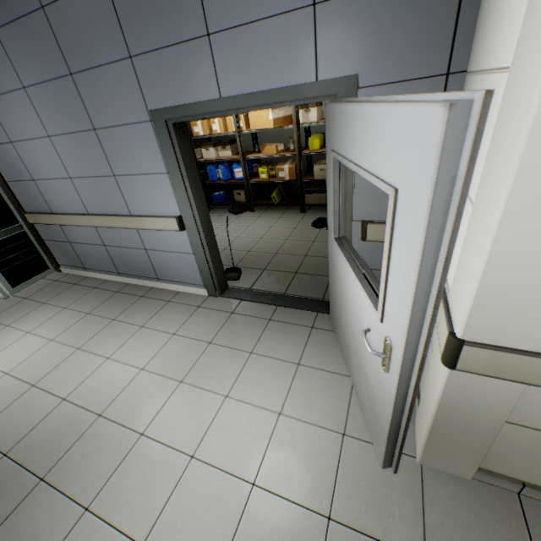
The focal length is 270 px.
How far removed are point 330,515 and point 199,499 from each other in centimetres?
83

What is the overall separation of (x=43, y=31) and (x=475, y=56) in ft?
11.7

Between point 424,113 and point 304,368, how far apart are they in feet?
7.19

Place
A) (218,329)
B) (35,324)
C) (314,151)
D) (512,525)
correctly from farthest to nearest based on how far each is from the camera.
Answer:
(314,151) > (35,324) > (218,329) > (512,525)

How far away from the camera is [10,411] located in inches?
99.6

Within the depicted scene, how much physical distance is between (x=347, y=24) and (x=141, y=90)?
6.02ft

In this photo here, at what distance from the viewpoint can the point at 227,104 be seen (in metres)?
2.23

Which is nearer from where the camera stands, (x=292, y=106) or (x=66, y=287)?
(x=66, y=287)

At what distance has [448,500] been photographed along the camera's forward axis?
1598 millimetres

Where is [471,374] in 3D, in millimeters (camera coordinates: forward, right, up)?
(1242, 922, -476)

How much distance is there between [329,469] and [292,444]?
29 centimetres

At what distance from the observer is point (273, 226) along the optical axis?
5430mm

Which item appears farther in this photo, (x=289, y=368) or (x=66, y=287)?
(x=66, y=287)

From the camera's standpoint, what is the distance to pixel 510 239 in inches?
35.4

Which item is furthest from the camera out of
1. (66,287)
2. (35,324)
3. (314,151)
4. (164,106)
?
(314,151)

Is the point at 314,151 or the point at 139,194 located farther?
the point at 314,151

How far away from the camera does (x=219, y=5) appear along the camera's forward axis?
75.4 inches

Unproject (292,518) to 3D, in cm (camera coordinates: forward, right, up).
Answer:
(162, 13, -149)

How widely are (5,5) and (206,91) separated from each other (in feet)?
7.22

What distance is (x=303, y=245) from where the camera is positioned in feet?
14.9

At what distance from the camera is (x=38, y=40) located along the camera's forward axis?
260 centimetres

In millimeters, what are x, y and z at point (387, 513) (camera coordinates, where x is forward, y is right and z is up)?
(1583, 685, -1422)

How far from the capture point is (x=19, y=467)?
6.82ft
